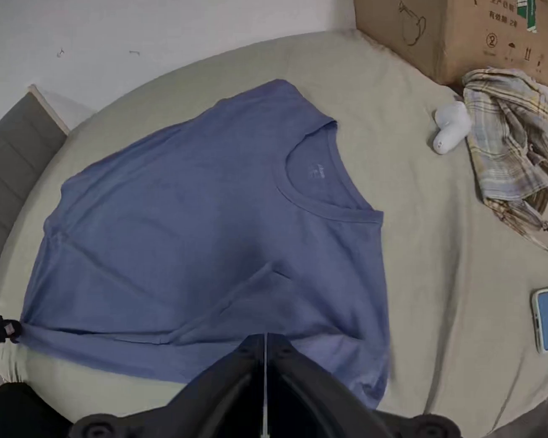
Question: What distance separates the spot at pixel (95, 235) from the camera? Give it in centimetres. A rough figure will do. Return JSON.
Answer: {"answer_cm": 35}

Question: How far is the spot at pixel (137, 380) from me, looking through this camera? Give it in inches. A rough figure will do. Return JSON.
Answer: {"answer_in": 8}

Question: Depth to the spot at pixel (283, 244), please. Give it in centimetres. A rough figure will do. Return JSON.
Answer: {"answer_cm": 26}

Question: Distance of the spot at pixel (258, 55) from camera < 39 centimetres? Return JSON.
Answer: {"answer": false}

